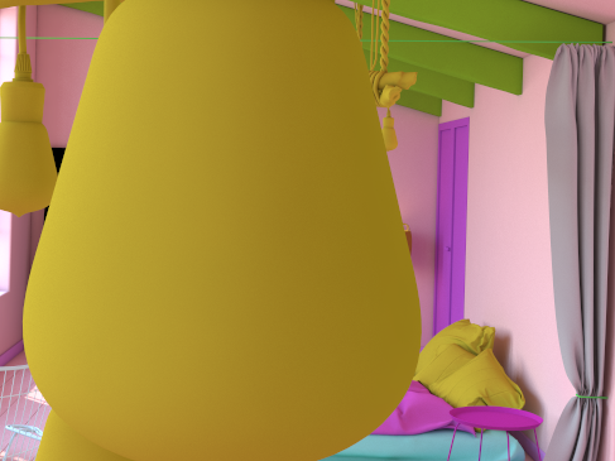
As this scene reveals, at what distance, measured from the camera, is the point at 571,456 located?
6888 millimetres

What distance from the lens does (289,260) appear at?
0.81 feet

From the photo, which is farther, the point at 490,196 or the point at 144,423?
the point at 490,196

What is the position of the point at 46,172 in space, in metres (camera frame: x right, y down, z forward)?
(-0.34, -0.07, 1.42)

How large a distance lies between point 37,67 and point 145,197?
40.8ft

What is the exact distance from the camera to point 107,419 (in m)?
0.25

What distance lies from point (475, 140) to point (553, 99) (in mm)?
3933

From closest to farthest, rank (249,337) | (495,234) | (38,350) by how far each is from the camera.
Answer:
(249,337)
(38,350)
(495,234)

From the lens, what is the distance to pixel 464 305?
10.9 meters

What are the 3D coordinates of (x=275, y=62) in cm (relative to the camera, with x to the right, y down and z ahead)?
(-1, -4, 25)

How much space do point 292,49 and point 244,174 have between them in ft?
0.11

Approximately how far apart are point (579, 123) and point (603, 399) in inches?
63.9

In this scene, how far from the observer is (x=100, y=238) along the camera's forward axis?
0.25 m

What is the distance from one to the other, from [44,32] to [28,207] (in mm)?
11248

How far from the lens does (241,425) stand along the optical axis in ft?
0.80

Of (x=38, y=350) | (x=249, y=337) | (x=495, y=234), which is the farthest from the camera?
(x=495, y=234)

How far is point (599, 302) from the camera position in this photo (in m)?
6.57

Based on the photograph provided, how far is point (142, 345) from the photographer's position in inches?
9.5

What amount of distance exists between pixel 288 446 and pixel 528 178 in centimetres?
847

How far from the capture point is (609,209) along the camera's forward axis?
6.51 m

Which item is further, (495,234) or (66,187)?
(495,234)

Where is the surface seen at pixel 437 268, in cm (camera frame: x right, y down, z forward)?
(141, 41, 1247)

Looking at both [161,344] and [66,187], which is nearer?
[161,344]
